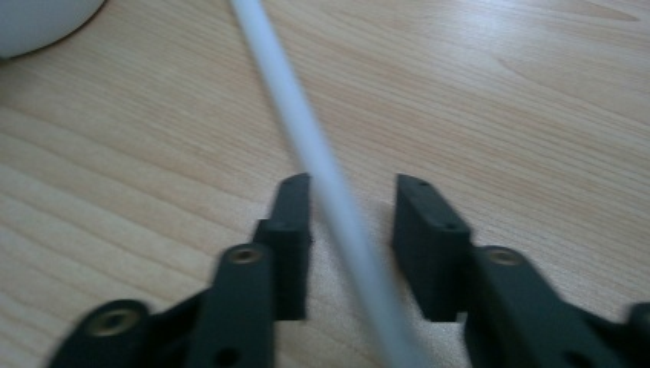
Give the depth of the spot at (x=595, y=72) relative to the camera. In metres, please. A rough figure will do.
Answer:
0.14 m
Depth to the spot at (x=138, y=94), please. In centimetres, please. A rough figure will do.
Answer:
14 cm
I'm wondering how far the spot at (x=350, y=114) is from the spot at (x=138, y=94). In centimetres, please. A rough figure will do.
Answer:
9 cm
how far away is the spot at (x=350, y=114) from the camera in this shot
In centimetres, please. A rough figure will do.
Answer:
13 cm
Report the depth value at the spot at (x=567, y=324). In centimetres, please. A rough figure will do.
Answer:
5 cm
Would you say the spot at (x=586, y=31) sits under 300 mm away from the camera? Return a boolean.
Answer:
true
